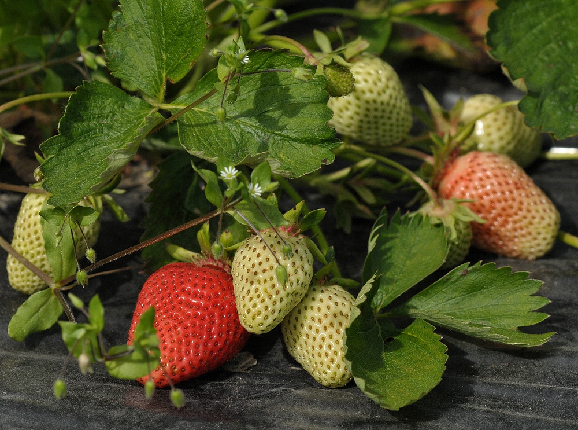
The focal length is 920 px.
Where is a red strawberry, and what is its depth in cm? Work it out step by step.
Location: (191, 320)
Opposite edges: (188, 263), (193, 377)
Apparent span = sqrt((193 - 188)**2 + (377 - 263)**2) = 114 px
Physical span ~ 3.7 cm
Distance = focal length * physical span / apparent span = 920 * 3.7 / 114 = 29.9 cm
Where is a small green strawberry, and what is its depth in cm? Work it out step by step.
Location: (270, 278)
Opposite edges: (251, 331), (285, 231)
Apparent span = sqrt((285 - 251)**2 + (331 - 231)**2) = 106 px
Physical span ~ 3.3 cm
Distance = focal length * physical span / apparent span = 920 * 3.3 / 106 = 28.6 cm
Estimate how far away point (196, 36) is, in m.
0.305
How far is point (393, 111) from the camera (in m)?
0.366
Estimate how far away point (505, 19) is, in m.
0.362
